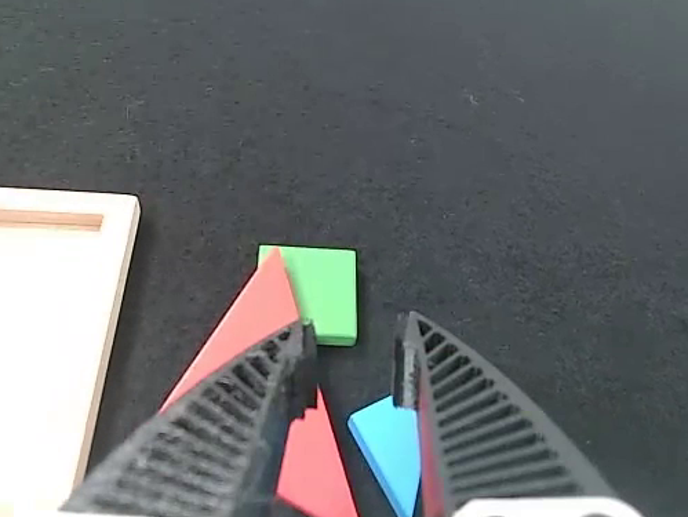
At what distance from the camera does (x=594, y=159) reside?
0.891 ft

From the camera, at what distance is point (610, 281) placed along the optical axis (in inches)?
9.26

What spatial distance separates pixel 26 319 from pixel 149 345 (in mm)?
38

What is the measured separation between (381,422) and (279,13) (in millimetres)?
211

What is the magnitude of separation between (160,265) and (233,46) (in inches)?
4.81

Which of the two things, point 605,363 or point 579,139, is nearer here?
point 605,363

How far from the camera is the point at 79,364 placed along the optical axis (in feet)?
0.628

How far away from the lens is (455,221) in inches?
9.60

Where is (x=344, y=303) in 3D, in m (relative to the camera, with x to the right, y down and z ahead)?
(0.000, 0.014, 0.201)

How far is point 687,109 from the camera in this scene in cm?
29.7

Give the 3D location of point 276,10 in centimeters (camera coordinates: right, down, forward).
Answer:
(-3.4, -12.3, 30.7)

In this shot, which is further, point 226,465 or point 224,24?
point 224,24

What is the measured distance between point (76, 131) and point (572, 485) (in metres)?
0.228

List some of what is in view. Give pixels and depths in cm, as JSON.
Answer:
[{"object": "green square", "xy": [319, 291], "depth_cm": 20.2}, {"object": "red triangle", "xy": [237, 332], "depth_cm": 18.9}]

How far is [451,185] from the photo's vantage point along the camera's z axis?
0.254m

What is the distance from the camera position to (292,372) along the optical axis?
0.385ft

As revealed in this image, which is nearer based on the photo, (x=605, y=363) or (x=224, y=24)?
(x=605, y=363)

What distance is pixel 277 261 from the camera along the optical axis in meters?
0.201
